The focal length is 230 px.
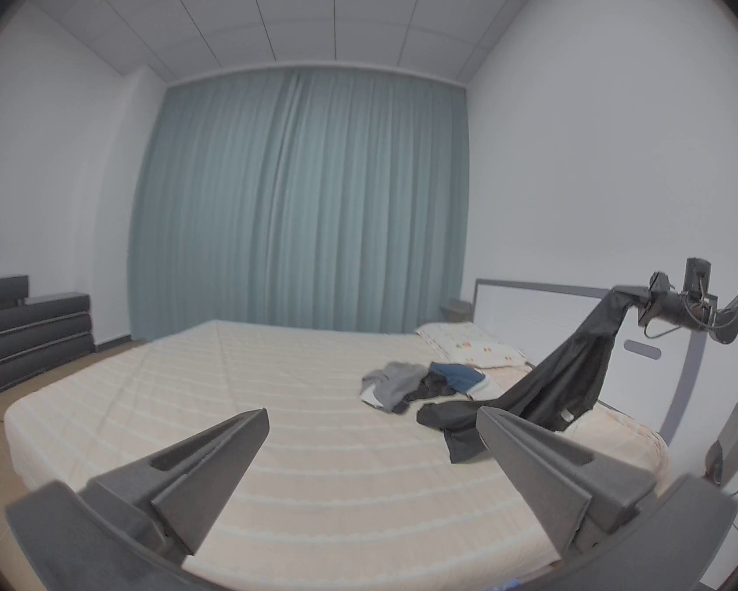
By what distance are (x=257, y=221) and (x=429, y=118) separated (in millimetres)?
1840

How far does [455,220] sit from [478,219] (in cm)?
23.6

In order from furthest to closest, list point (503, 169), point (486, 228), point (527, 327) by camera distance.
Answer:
point (486, 228), point (503, 169), point (527, 327)

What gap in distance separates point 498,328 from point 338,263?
4.229 feet

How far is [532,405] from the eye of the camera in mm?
388

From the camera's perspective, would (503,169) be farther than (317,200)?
No

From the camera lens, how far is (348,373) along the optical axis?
915 millimetres

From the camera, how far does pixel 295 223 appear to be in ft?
5.86

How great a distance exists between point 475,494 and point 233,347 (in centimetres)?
116.2

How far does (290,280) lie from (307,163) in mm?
1010

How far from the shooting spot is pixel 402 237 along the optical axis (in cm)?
188.0

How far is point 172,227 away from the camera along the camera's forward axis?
1.69 m

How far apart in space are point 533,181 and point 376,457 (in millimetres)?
1530

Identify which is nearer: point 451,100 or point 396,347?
point 396,347

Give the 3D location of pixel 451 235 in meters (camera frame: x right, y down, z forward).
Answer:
(0.733, -0.541, 1.933)

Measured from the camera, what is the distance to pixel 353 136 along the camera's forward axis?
5.773 feet

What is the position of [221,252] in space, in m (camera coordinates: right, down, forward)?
(-1.283, -0.379, 1.747)

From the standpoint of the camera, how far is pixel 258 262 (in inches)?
70.17

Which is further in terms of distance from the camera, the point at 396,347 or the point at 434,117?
the point at 434,117

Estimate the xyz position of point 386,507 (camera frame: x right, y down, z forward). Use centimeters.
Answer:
(3.1, 38.8, 31.9)

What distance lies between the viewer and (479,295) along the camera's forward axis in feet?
5.23

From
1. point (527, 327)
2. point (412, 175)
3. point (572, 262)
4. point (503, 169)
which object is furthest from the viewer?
point (412, 175)

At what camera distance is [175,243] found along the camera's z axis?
5.583 ft
